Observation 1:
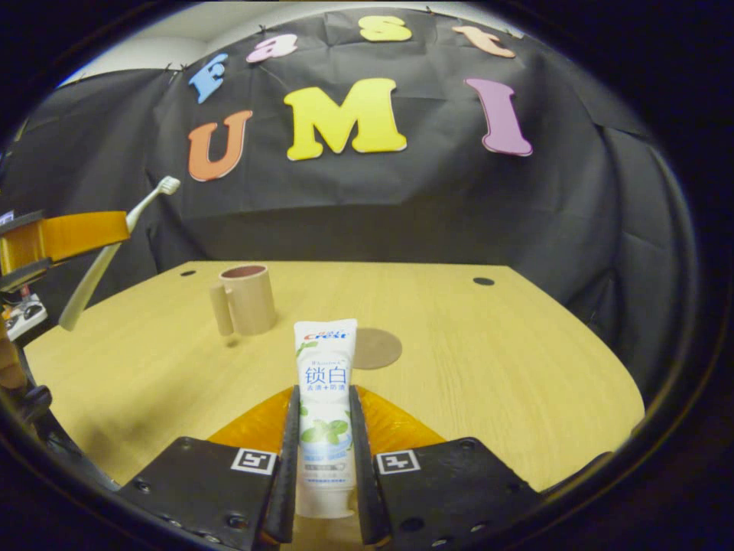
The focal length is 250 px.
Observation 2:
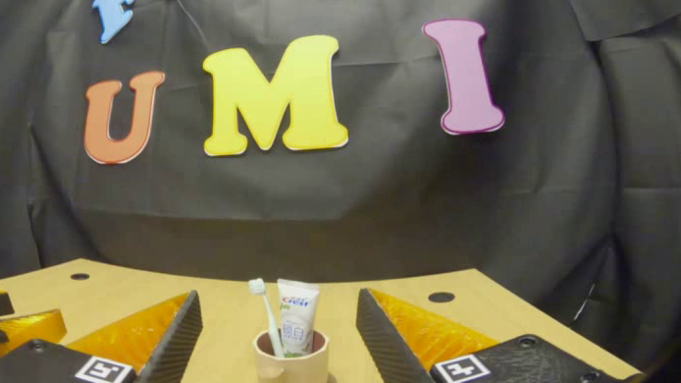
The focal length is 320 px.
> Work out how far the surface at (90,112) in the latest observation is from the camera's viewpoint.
around 28.8 in
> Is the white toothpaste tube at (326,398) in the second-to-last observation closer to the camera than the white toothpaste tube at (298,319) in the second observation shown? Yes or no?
yes
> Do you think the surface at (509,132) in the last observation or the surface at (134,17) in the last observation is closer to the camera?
the surface at (509,132) in the last observation
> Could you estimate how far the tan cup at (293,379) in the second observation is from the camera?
around 10.1 in
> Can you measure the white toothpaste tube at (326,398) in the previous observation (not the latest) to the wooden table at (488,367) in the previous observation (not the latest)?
around 9.2 in
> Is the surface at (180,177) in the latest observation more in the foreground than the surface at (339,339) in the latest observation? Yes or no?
no
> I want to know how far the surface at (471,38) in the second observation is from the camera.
around 23.2 in
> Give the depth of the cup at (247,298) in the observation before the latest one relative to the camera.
around 11.9 in
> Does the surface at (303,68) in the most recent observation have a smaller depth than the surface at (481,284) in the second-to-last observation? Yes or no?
no
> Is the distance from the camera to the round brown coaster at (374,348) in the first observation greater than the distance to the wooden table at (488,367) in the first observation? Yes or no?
yes
